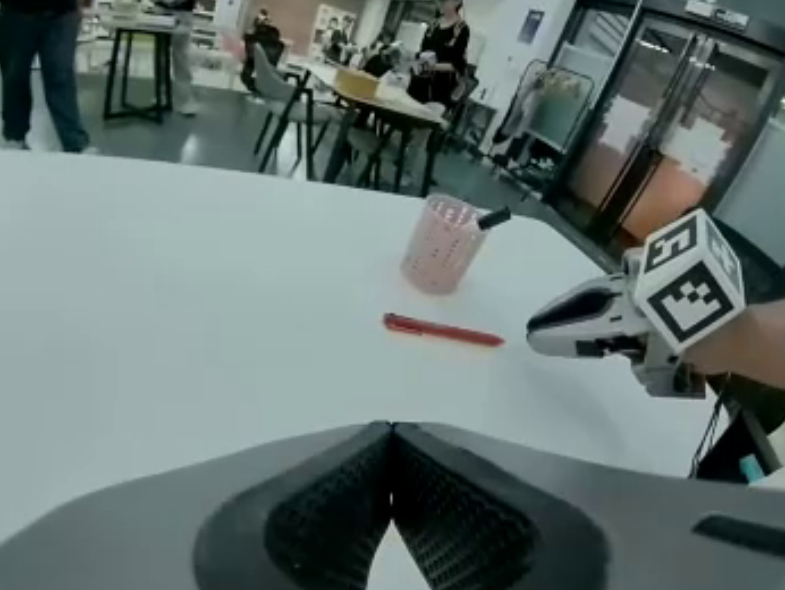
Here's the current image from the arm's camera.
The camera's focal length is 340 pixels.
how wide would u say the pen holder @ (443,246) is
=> ~0.074 m
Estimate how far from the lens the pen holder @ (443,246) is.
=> ~0.398 m
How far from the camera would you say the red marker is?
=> ~0.361 m
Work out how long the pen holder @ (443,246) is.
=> ~0.126 m
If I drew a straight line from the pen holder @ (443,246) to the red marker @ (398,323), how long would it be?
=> ~0.106 m
